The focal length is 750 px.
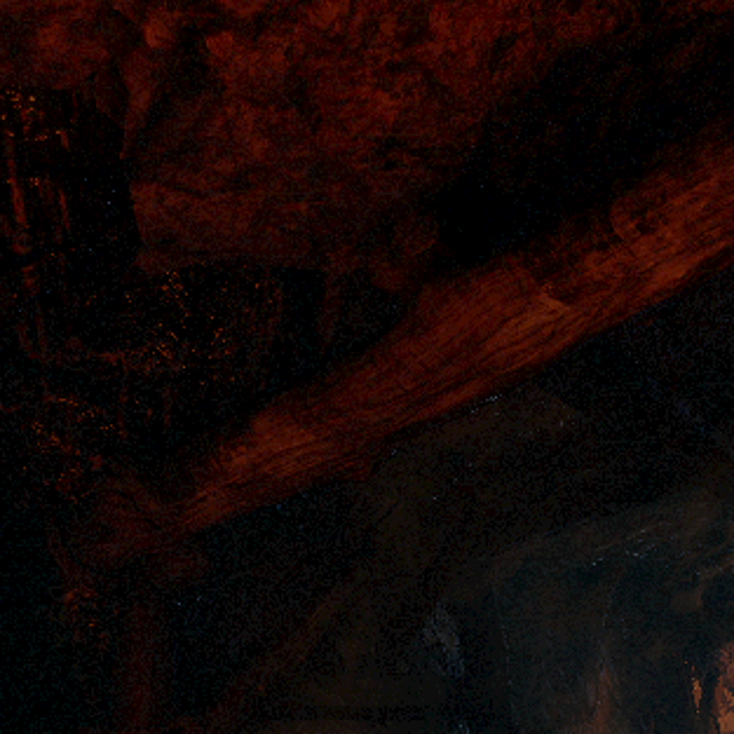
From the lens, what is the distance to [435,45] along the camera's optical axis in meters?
2.25

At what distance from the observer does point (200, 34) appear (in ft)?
7.54

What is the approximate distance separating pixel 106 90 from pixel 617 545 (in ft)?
17.8

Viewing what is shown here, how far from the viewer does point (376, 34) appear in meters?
2.24

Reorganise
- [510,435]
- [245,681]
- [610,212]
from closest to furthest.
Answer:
[610,212] → [245,681] → [510,435]

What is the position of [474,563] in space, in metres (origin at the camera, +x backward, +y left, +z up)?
(-5.29, -0.80, -1.46)

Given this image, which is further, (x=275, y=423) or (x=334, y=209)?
(x=334, y=209)

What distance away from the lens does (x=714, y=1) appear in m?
1.99

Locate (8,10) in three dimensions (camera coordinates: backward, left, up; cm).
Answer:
(-226, 88, 87)

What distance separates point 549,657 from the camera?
20.9 ft

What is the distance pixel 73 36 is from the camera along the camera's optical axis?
231 cm

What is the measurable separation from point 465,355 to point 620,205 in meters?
0.57

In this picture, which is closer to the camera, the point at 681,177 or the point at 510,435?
the point at 681,177

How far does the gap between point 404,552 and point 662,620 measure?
4006mm

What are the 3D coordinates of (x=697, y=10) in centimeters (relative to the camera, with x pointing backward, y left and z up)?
(-204, -88, 91)

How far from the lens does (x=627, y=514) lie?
5.86 meters

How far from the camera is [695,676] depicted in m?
8.14

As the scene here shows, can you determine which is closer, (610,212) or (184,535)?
(610,212)

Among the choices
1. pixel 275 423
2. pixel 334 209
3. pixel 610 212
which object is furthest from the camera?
pixel 334 209

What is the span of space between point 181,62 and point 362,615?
3.45m

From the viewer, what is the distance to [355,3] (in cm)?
218

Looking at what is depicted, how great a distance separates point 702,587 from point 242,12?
7.38m

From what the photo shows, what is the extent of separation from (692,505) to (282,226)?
4.42 metres
